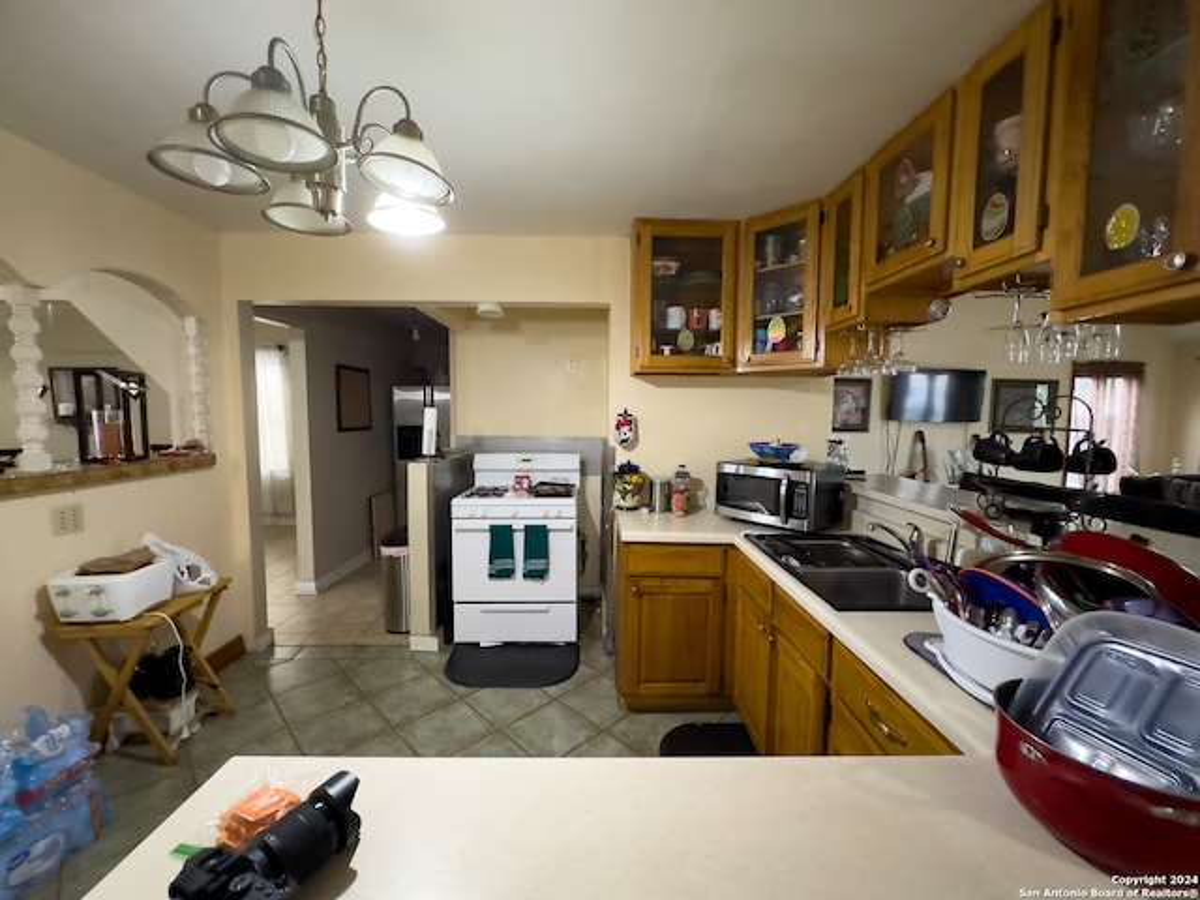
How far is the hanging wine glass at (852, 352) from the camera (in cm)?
210.2
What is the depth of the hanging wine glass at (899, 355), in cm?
190.9
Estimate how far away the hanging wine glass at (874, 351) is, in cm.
202.0
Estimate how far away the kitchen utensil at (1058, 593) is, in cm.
93.9
